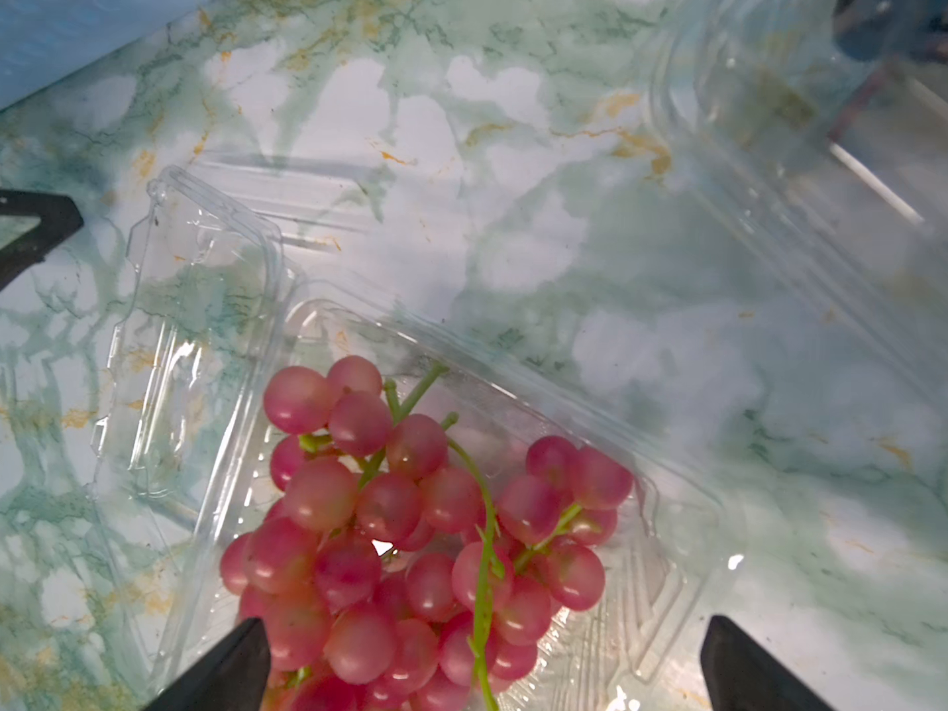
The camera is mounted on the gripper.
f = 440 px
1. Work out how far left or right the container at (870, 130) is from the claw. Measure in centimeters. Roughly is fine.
11 cm to the right
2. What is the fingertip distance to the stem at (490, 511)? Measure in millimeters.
about 39 mm
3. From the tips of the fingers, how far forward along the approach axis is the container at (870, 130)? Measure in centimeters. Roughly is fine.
about 8 cm
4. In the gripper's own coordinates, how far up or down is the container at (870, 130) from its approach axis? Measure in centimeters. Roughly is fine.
9 cm up
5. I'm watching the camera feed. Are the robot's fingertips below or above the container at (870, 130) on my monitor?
below
